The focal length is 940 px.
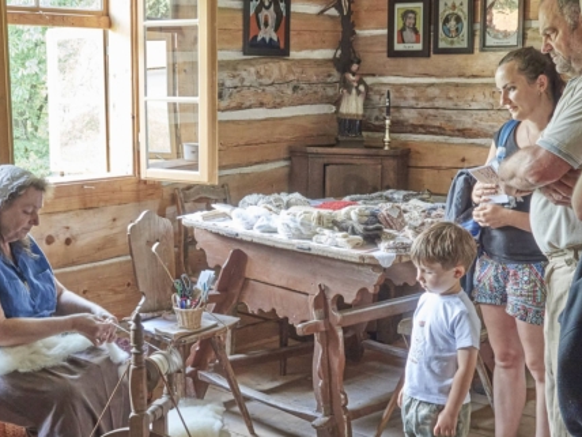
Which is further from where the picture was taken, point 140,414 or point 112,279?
point 112,279

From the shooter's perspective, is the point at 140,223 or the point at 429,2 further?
the point at 429,2

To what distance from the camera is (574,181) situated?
2.54 m

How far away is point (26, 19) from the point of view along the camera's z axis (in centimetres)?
438

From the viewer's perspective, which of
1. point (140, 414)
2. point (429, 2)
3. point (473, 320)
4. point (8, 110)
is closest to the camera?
point (140, 414)

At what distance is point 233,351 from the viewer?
4981 mm

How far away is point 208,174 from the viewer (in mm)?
4478

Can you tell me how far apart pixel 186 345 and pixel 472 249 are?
5.65ft

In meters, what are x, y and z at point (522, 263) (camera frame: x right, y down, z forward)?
(0.83, 0.16, 3.40)

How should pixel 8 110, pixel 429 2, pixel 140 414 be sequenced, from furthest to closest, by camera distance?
pixel 429 2 > pixel 8 110 > pixel 140 414

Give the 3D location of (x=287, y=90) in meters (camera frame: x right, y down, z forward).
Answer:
(-0.02, -0.76, 5.57)

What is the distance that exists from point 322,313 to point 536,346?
2.92 feet

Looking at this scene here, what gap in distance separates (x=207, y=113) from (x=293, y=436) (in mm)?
1546

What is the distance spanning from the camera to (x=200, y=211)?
16.0 feet

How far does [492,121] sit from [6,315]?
3.07 meters

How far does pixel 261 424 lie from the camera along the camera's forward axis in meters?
4.42

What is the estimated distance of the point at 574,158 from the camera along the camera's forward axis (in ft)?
8.21

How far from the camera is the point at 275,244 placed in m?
4.09

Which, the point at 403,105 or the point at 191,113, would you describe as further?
the point at 403,105

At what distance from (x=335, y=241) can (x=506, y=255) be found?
753 millimetres

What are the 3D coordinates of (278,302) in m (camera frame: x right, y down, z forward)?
(-0.06, 0.38, 4.21)

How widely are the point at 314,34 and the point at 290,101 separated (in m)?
0.45

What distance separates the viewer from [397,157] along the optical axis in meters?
5.39
